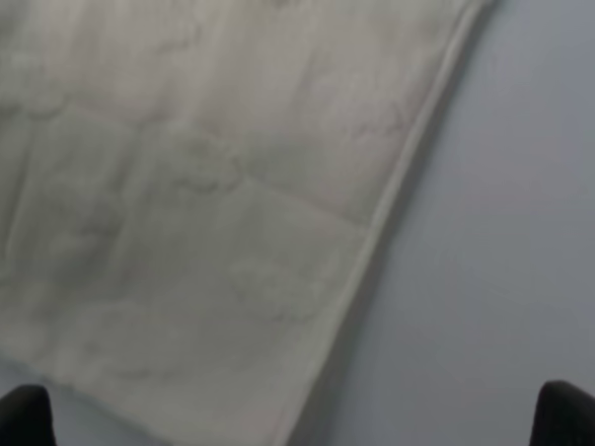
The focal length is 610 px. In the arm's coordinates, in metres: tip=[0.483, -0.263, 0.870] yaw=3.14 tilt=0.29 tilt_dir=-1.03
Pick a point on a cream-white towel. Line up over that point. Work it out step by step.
Cream-white towel: pixel (174, 171)
Spot straight below the gripper: (331, 269)
Error right in the image ≈ -0.070 m
Error up in the image ≈ 0.043 m
Image right, in the arm's axes = (cos(yaw), sin(yaw)) = (cos(3.14), sin(3.14)) = (-1.000, 0.002)
Image up, in the arm's axes = (-sin(yaw), cos(yaw)) = (-0.002, -1.000)
Move = error right · image right + error up · image up = -0.070 · (-1.000, 0.002) + 0.043 · (-0.002, -1.000) = (0.070, -0.043) m
Target = tip + move = (0.483, -0.263) + (0.070, -0.043) = (0.553, -0.306) m
Length of the move = √(0.070² + (-0.043)²) = 0.082 m
Lined up to begin with (within 0.02 m)? 0.082 ≥ 0.02, so no
